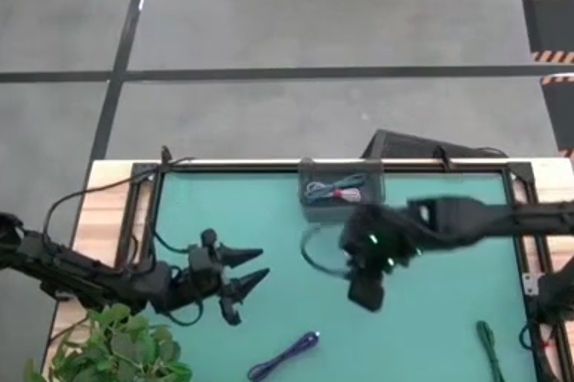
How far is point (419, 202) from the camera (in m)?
0.713
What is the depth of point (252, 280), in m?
0.852
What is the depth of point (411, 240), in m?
0.684
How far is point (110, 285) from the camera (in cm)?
81.6
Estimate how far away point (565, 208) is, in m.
0.654
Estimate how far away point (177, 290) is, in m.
0.833
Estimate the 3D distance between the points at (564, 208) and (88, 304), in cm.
83.5
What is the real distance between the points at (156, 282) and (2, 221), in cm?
25.9
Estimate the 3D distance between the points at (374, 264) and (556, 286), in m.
0.368
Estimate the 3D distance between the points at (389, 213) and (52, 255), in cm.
53.2
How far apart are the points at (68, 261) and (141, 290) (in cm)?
13.0
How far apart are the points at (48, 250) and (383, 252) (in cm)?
53.1
